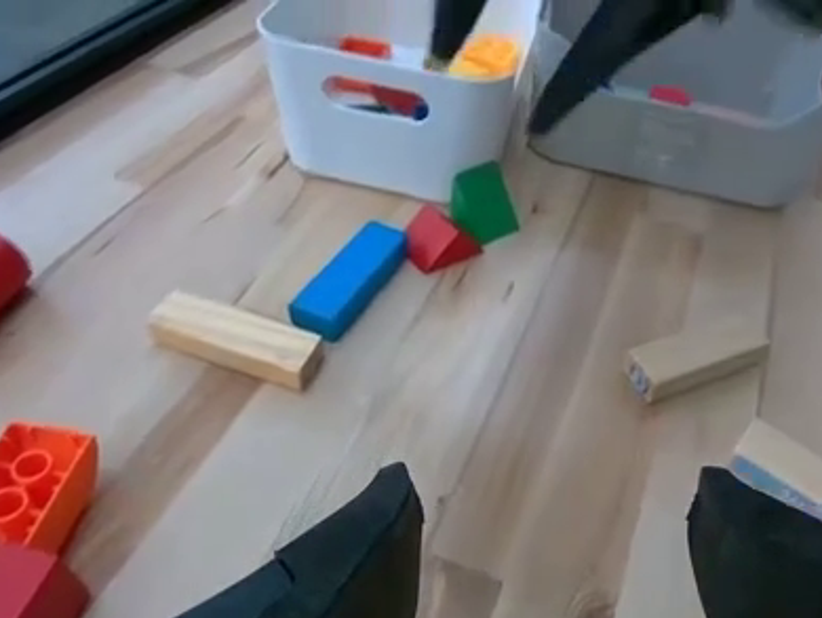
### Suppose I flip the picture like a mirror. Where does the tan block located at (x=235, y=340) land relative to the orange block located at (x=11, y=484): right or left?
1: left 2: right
1

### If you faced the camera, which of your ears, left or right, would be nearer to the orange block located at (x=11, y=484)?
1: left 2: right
2

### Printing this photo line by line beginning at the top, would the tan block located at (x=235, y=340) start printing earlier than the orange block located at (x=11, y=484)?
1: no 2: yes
2

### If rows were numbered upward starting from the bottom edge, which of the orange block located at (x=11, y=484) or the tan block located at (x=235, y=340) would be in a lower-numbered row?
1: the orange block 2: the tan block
1

